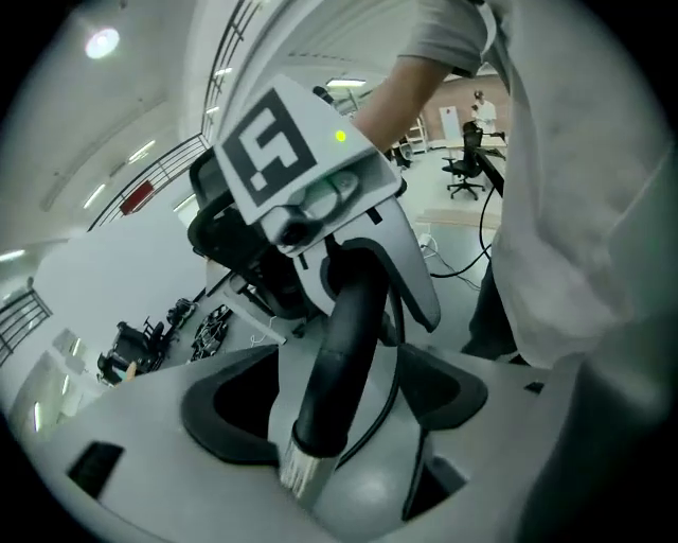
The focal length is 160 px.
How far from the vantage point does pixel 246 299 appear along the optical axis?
213.5 centimetres

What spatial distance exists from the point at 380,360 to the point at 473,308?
69.9 cm

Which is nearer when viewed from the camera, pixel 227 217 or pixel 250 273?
pixel 227 217

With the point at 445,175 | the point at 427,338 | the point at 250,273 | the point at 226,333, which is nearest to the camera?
the point at 250,273

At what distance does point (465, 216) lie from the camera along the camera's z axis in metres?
1.778

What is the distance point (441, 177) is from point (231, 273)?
411.6cm

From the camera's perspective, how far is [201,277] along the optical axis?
122.67 inches

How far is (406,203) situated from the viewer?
267.8cm

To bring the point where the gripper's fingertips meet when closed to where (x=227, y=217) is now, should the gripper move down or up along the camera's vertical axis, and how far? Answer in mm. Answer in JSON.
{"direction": "up", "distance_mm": 219}

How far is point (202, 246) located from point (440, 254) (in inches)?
63.18

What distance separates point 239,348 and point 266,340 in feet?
1.361

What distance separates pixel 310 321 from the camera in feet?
4.475

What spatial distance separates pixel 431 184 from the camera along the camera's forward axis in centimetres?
288.1

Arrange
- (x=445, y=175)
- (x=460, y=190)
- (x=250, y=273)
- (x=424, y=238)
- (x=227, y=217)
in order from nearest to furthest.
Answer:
(x=227, y=217) < (x=250, y=273) < (x=424, y=238) < (x=460, y=190) < (x=445, y=175)

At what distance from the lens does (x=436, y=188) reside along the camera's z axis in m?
2.676

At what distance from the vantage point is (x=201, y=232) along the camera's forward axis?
419mm

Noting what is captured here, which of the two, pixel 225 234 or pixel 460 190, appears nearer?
pixel 225 234

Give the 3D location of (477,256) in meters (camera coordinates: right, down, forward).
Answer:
(1.170, -0.100, 1.107)

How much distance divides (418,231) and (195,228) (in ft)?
5.986

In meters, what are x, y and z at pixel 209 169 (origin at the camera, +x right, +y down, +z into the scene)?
(-0.416, -0.318, 0.384)

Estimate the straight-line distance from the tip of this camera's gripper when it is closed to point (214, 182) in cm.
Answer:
61.7

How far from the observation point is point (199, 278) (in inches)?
121.27

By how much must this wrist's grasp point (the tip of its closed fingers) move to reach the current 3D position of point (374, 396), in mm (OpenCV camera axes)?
(197, 680, 654)

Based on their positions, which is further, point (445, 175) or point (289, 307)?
point (445, 175)

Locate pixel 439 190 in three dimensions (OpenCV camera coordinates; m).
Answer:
(1.917, -1.483, 2.598)

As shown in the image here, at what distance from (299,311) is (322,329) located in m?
0.559

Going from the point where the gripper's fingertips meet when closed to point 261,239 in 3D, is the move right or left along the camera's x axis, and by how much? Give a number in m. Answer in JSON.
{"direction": "left", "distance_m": 0.312}
